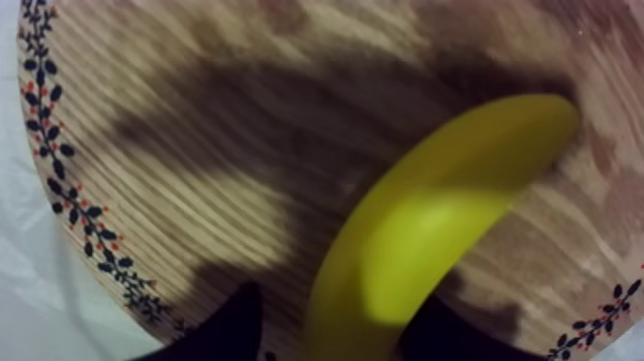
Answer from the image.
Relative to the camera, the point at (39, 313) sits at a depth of 21.6 centimetres.
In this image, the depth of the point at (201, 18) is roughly 11.7 centimetres.
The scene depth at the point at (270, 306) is 16.4 centimetres.
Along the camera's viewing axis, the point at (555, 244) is 13.6 centimetres out.
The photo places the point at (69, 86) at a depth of 13.5 centimetres.
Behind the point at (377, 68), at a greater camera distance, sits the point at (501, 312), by 3.3 centimetres.
